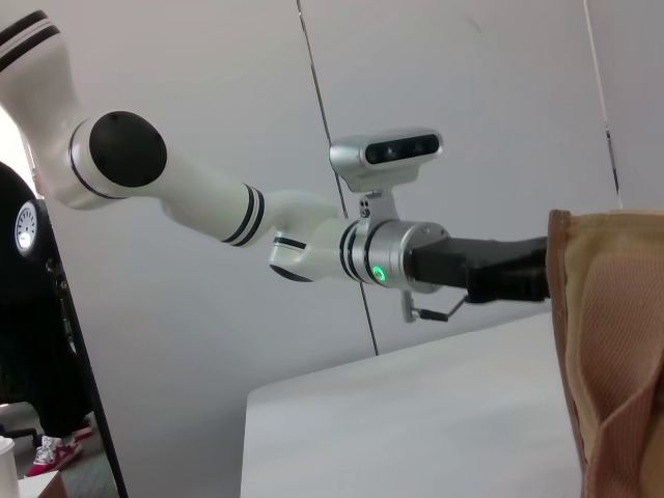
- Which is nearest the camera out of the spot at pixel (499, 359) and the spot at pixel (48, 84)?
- The spot at pixel (48, 84)
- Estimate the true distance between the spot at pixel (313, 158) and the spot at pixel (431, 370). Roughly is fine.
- 326 mm
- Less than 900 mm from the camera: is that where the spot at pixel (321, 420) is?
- Yes
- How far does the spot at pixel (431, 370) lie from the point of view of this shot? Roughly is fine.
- 779 mm
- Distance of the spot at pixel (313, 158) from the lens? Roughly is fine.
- 865 mm
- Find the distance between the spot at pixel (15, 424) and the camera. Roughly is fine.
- 2701 mm
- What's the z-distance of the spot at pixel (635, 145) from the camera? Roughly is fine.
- 895 mm
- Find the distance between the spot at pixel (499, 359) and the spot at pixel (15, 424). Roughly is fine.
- 2569 mm
